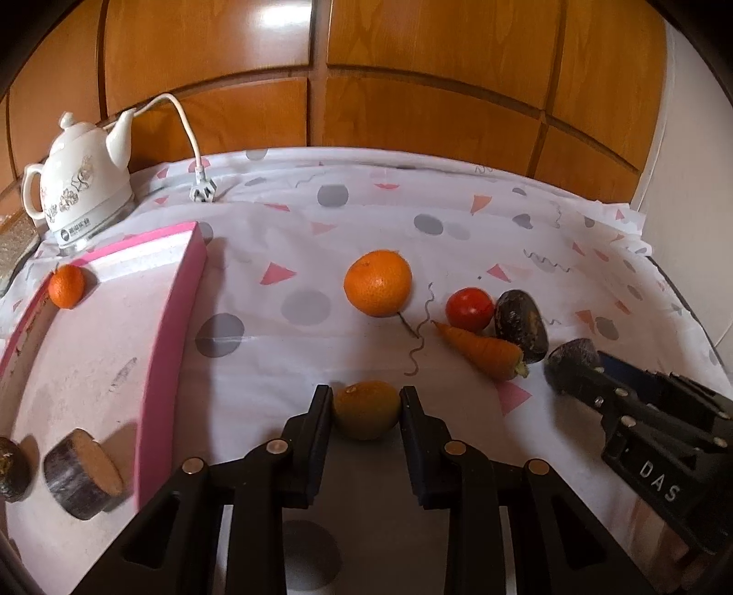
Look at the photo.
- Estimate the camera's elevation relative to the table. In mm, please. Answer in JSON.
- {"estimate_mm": 119}
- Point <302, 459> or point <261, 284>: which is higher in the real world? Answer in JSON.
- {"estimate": "point <302, 459>"}
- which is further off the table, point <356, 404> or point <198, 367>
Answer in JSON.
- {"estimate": "point <356, 404>"}
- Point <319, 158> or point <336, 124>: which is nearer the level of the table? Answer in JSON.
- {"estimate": "point <319, 158>"}
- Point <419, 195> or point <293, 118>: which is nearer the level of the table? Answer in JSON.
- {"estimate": "point <419, 195>"}
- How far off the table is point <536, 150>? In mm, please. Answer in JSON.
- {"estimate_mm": 99}
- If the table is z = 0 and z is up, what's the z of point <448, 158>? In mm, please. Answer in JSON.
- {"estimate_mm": 36}
